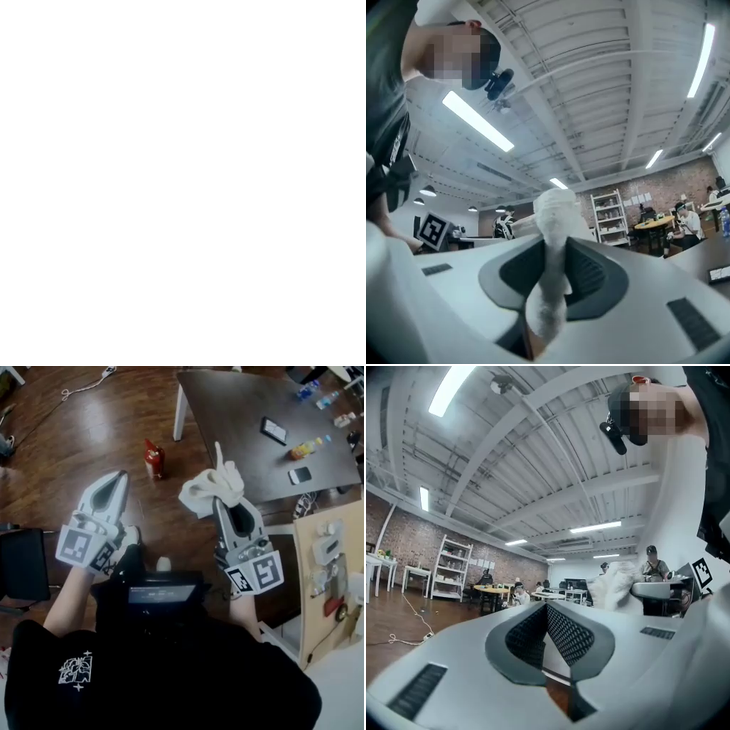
Operator: Between the surface at (541, 89) and the surface at (486, 152), what's closest to the camera?
Robot: surface at (541, 89)
Operator: Looking at this photo, what's the depth of the surface at (513, 167) (m)? Leave out the unit.
Robot: 3.48
Operator: How far is the surface at (638, 95) from me, looking through this camera (m)? Leave out the unit.
Robot: 1.17
Operator: If you stretched a string from the surface at (552, 134) straight to the surface at (541, 89), how long would it be (m)? Leave out the unit.
Robot: 0.77
Operator: depth of the surface at (649, 105)
Give it in m. Leave out the unit.
Robot: 1.48
